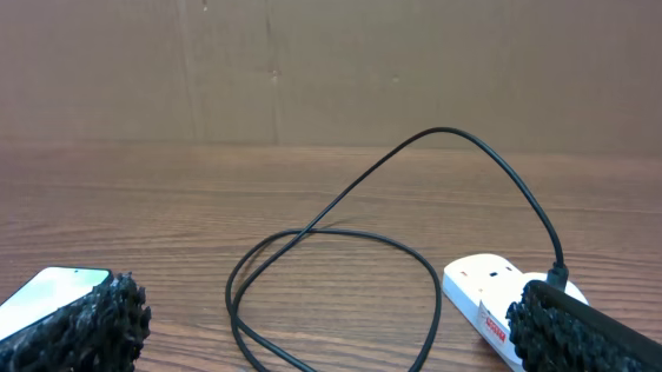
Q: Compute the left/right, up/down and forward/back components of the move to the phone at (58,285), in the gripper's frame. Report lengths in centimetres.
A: Left 25.6cm, down 17.9cm, forward 19.4cm.
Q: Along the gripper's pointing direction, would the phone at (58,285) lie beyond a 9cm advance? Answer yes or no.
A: Yes.
